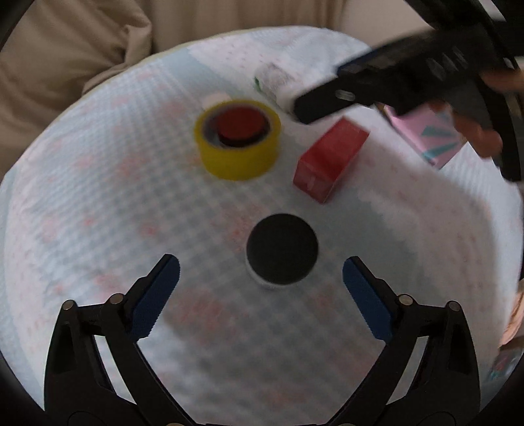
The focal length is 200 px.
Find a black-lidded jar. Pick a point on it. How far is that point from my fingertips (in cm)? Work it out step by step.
Where the fingertips would meet: at (261, 253), depth ≈ 13.1 cm
Black-lidded jar: at (281, 253), depth ≈ 13.9 cm
Ahead = object depth - fingertip depth = 13.9 - 13.1 = 0.8 cm
Right of the fingertips ≈ 1.4 cm
Down from the fingertips ≈ 0.3 cm
Total distance = sqrt(ahead^2 + right^2 + down^2) = sqrt(0.8^2 + 1.4^2 + 0.3^2) = 1.6 cm
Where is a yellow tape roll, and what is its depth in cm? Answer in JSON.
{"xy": [238, 139], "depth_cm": 19.8}
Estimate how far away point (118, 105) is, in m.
0.282
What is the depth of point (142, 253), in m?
0.168
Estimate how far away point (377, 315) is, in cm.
6.7
